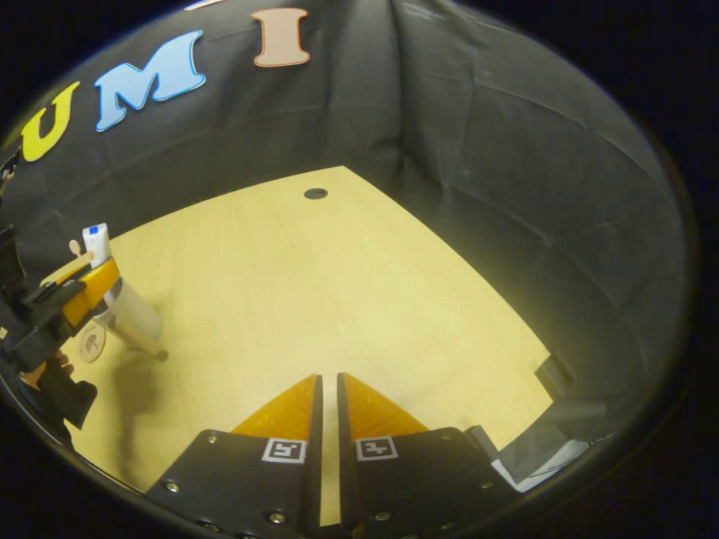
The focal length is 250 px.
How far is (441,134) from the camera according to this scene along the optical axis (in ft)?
1.66

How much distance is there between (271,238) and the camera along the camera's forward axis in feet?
1.36

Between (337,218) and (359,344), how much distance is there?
0.964ft

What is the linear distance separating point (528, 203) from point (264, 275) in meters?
0.52

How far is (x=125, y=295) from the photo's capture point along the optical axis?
0.19m

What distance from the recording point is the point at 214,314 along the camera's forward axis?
0.948 feet

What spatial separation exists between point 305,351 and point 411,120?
2.364 ft

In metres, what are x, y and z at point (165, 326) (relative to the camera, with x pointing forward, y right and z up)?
(0.260, -0.285, -0.095)

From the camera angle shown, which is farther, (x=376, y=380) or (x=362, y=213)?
(x=362, y=213)

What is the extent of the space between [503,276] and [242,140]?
78.9cm

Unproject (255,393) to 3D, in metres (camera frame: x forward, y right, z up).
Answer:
(0.219, -0.114, -0.161)

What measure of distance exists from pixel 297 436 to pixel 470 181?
60.3 cm

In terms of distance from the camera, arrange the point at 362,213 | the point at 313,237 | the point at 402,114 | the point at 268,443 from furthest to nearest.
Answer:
the point at 402,114
the point at 362,213
the point at 313,237
the point at 268,443

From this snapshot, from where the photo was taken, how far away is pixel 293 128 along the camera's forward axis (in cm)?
57.6

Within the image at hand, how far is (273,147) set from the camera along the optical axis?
1.934 feet

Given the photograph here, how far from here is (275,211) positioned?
0.48 metres

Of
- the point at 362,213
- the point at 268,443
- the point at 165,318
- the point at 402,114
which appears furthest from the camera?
the point at 402,114

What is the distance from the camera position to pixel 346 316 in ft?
1.00

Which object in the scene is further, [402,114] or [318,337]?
[402,114]

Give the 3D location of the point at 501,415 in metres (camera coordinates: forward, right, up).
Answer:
(0.201, 0.182, -0.197)

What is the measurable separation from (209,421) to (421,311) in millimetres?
313

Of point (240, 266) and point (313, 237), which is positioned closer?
point (240, 266)

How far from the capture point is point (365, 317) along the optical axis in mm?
303
